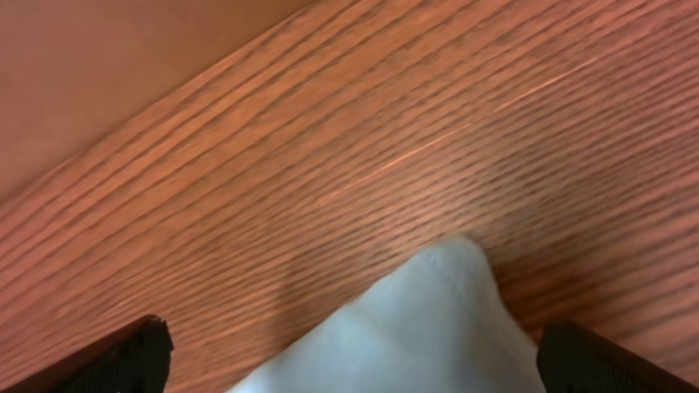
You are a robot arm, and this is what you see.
Tell me how far it is between the surface at x=437, y=14 and the surface at x=183, y=96. Report lengths in metres. Tell me briefly.
Answer: Close to 0.117 meters.
Pick the farther one: the surface at x=198, y=324 or the surface at x=418, y=339. Tell me briefly.
Answer: The surface at x=198, y=324 is the more distant one.
How far away from the viewer does the surface at x=354, y=203 sit? Report lengths in metres. Tell me briefly.
Answer: Depth: 0.146 meters.
what's the real distance the surface at x=198, y=324 to the surface at x=354, y=203
Report lengths in metres. Tell me briefly.
Answer: Approximately 0.079 meters.
What's the distance from my viewpoint to the surface at x=437, y=14? Report lengths in metres. Tell me briefly.
Answer: It's about 0.149 meters away.
